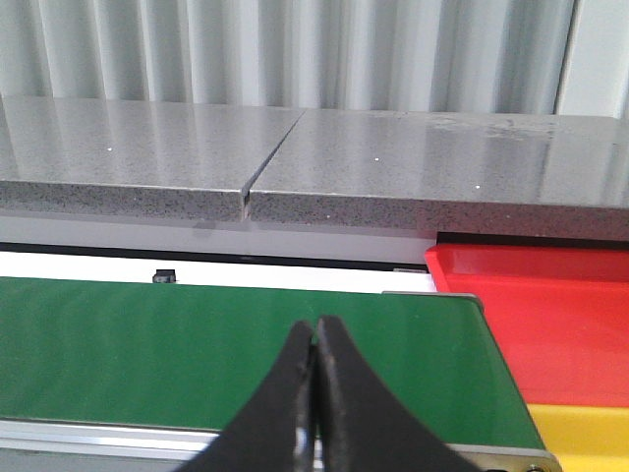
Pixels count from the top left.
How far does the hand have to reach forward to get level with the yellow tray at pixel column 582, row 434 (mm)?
159 mm more.

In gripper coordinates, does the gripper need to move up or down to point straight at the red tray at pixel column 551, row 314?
It's down.

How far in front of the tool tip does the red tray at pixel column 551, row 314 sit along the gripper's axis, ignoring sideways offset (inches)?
The red tray at pixel column 551, row 314 is 13.0 in ahead.

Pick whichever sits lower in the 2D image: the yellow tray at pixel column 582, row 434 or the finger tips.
The yellow tray at pixel column 582, row 434 is lower in the 2D image.

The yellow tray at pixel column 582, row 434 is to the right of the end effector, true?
yes

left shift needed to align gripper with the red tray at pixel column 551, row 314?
no

